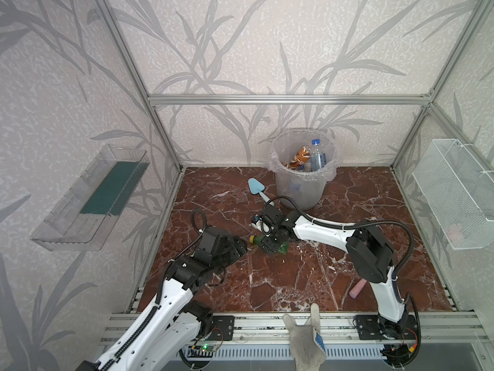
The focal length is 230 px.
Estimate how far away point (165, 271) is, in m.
0.53
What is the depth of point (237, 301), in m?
0.81
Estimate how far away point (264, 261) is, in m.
0.90
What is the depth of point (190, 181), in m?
1.18
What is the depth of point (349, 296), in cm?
80.8
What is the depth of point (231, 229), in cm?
100.0
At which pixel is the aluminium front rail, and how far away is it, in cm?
(334, 325), 76.6 cm
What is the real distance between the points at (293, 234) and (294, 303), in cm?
30.5
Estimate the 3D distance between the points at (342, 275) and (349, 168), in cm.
59.2
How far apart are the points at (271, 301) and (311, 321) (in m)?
0.15
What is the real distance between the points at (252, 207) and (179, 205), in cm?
34.7
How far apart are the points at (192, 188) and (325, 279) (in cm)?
75.3
